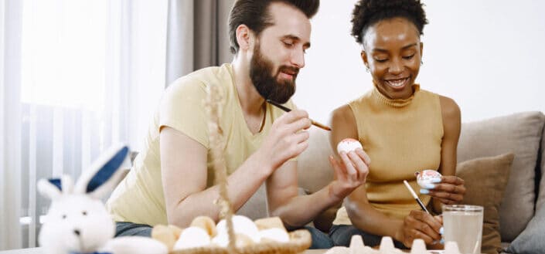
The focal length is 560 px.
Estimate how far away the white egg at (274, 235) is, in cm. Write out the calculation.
Edge pixels: (258, 232), (289, 237)
True size ≈ 3.9 cm
Apparent size = sqrt((289 - 258)^2 + (237 - 232)^2) = 31 px
Depth = focal length * true size / apparent size = 560 * 3.9 / 31 = 70.5 cm
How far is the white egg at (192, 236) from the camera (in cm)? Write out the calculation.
Edge pixels: (173, 246), (210, 241)
True size ≈ 4.5 cm
Apparent size = sqrt((210 - 173)^2 + (246 - 241)^2) = 37 px
Depth = focal length * true size / apparent size = 560 * 4.5 / 37 = 68.1 cm
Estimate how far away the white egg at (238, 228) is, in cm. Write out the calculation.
Edge pixels: (216, 228), (257, 228)
True size ≈ 5.3 cm
Apparent size = 257 - 216 = 41 px
Depth = focal length * true size / apparent size = 560 * 5.3 / 41 = 72.4 cm
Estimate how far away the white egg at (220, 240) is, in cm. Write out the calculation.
Edge pixels: (211, 240), (228, 240)
True size ≈ 2.0 cm
Apparent size = 228 - 211 = 17 px
Depth = focal length * true size / apparent size = 560 * 2.0 / 17 = 65.9 cm
